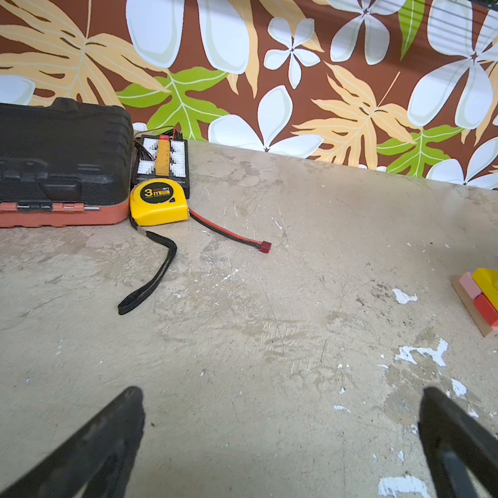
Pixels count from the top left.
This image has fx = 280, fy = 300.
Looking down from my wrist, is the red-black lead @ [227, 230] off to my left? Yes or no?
Yes.
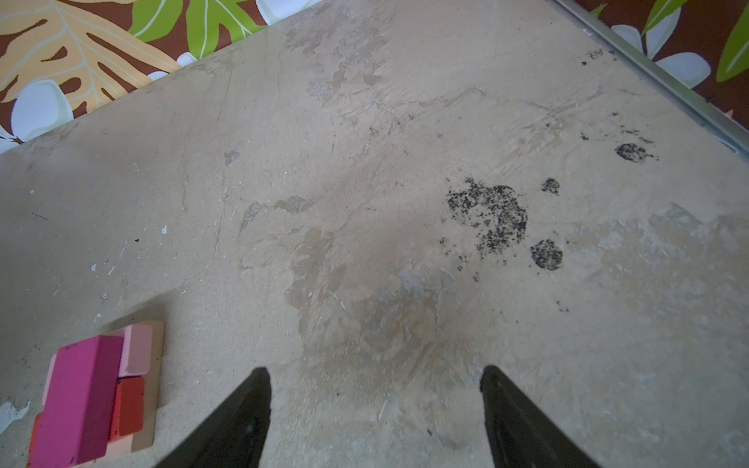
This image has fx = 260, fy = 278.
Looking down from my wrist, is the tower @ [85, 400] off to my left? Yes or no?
Yes.
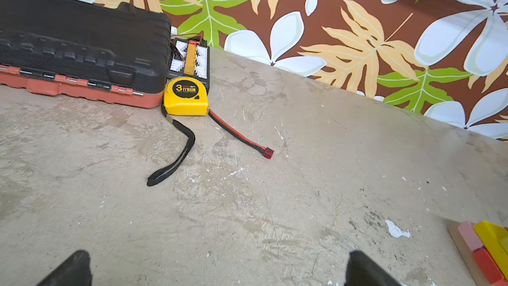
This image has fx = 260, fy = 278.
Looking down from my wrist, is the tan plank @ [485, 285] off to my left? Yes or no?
No.
